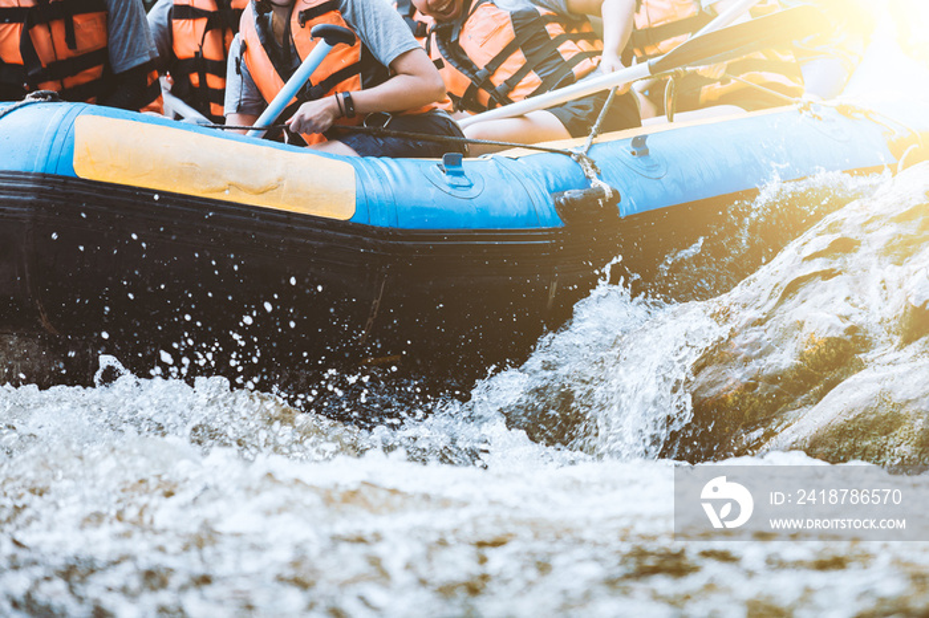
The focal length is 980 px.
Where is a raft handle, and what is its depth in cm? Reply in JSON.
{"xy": [587, 203], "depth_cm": 325.5}
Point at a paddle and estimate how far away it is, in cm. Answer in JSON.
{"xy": [304, 72], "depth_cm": 326.2}
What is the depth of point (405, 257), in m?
2.998
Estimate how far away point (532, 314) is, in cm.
321.6
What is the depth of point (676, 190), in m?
3.495
